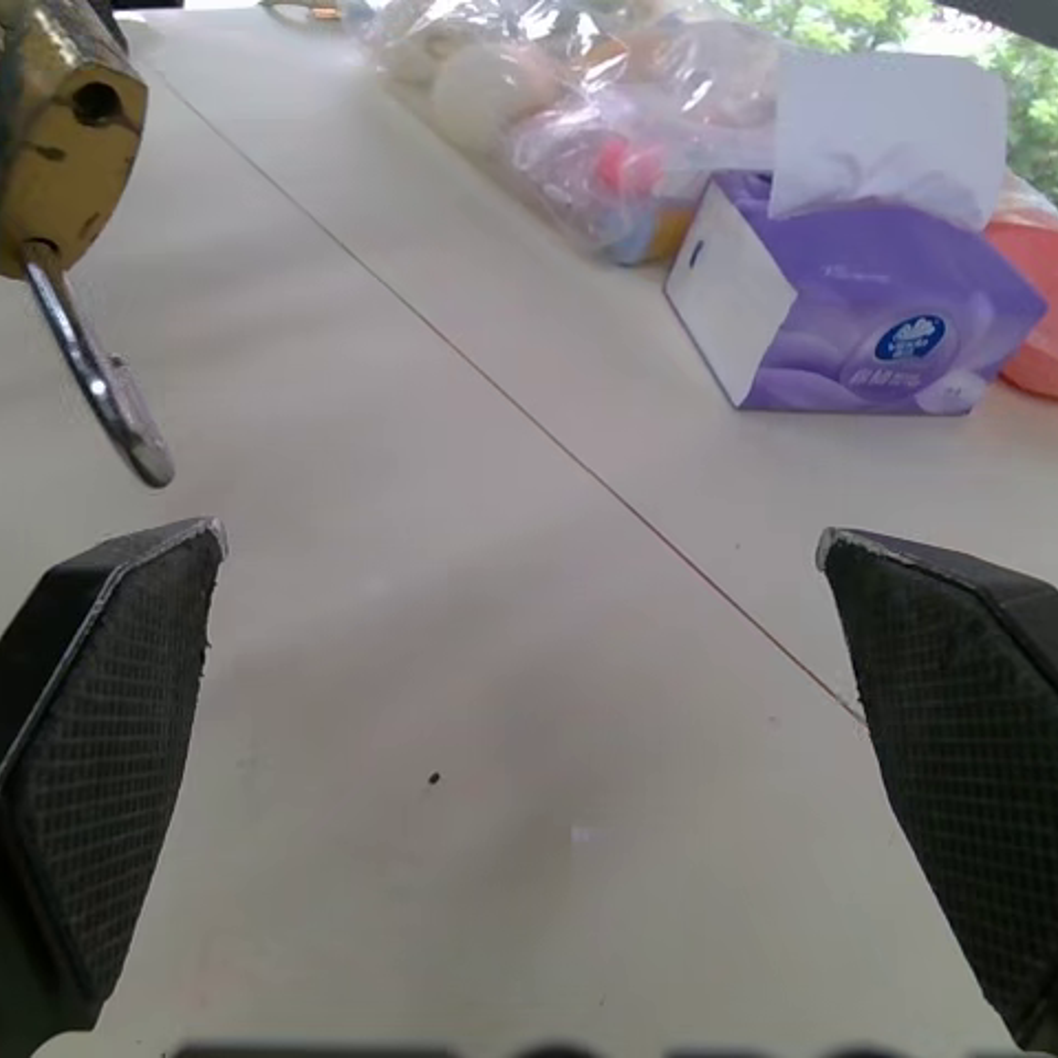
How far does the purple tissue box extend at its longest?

15.3 cm

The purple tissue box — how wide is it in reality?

9.1 cm

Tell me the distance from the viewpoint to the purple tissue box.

34.9 cm

